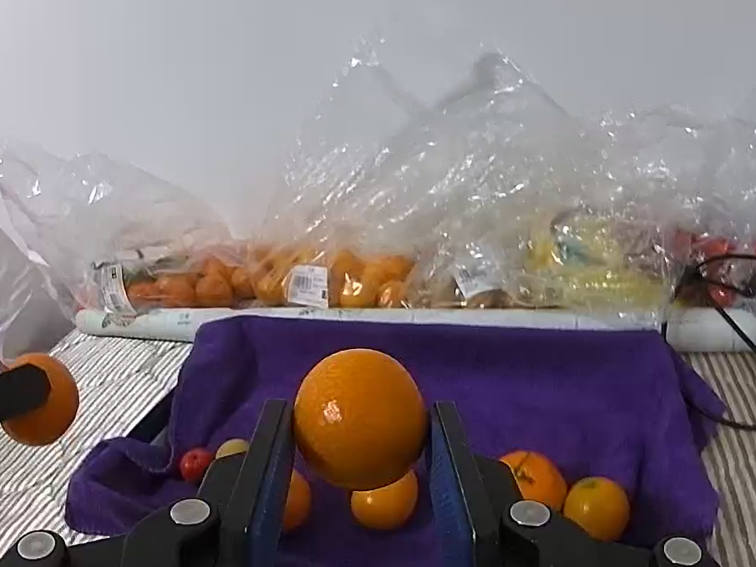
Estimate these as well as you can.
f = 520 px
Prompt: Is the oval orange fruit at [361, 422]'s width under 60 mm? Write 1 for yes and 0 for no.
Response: 1

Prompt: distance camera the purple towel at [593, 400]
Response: 302 mm

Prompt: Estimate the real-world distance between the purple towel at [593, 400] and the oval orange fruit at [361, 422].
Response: 251 mm

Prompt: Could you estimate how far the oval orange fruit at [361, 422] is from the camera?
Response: 106 mm

